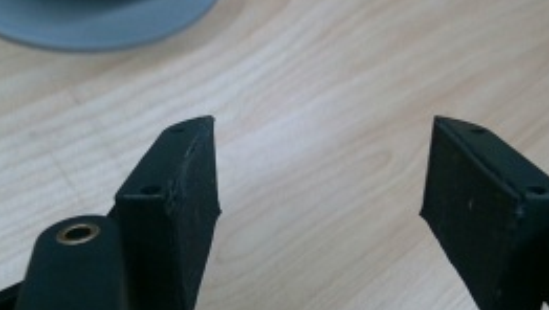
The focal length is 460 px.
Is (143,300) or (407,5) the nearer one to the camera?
(143,300)

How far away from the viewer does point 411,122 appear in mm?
249

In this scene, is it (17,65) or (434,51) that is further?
(434,51)

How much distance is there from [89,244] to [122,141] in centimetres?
14.8

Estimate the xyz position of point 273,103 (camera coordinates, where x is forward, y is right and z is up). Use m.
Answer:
(0.240, 0.000, 0.027)

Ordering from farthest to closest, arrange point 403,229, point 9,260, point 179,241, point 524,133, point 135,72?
point 524,133, point 135,72, point 403,229, point 9,260, point 179,241

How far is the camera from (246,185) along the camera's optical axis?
0.211 m

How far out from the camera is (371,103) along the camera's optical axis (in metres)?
0.252

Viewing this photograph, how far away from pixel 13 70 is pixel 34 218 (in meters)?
0.081

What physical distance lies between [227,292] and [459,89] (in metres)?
0.185

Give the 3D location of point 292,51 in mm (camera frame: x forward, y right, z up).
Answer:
(263, 11, 59)

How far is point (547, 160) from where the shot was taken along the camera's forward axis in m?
0.253

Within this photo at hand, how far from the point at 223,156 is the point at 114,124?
5.3cm

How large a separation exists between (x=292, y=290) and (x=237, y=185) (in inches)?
2.12

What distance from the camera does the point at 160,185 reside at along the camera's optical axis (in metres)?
0.081

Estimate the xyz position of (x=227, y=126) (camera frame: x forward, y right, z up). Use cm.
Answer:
(22.7, -2.3, 1.4)

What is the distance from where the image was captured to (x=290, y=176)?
0.714ft

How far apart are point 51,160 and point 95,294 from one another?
15.9 centimetres

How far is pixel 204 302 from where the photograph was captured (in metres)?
0.180

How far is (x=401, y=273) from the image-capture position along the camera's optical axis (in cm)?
20.0

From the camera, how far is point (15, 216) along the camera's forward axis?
0.186 metres

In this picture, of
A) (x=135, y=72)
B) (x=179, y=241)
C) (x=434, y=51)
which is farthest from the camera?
(x=434, y=51)

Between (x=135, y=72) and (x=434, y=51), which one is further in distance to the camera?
(x=434, y=51)
